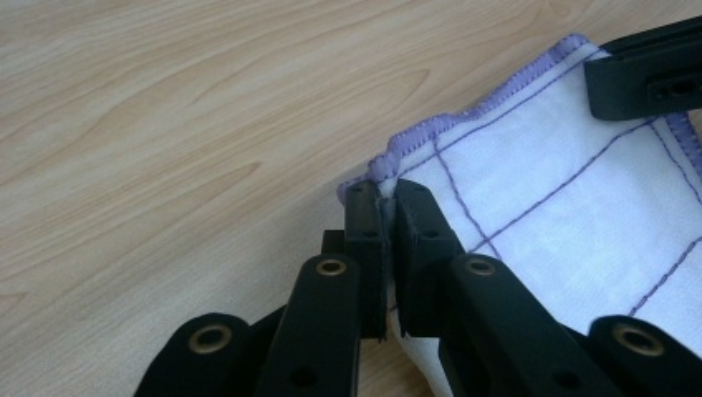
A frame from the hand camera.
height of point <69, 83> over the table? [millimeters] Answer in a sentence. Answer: Its height is 0 mm.
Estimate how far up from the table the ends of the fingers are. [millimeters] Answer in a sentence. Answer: The tips are 26 mm up.
